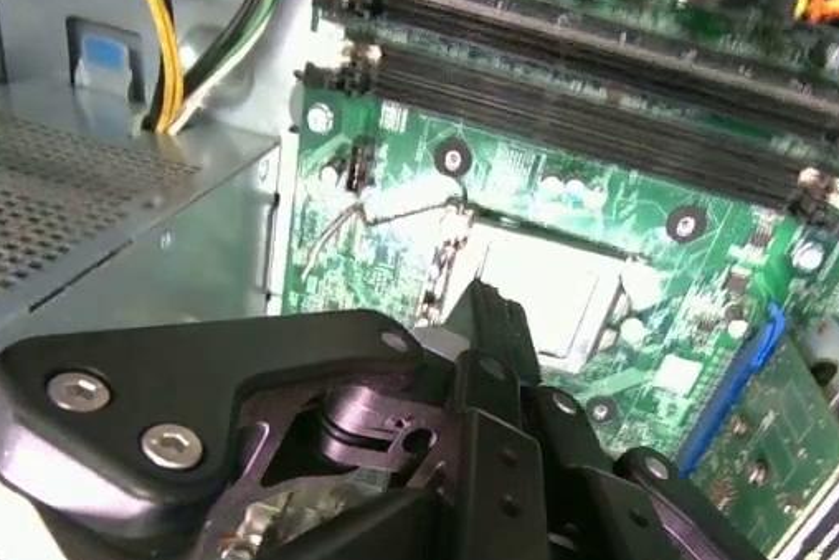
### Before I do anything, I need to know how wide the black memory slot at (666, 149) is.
1.4 cm

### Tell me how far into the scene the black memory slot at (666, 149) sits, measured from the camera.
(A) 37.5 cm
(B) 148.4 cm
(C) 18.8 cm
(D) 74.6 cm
(C) 18.8 cm

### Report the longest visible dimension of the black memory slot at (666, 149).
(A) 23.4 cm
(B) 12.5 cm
(B) 12.5 cm

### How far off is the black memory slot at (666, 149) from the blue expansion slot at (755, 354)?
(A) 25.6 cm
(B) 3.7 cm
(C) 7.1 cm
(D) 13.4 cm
(C) 7.1 cm

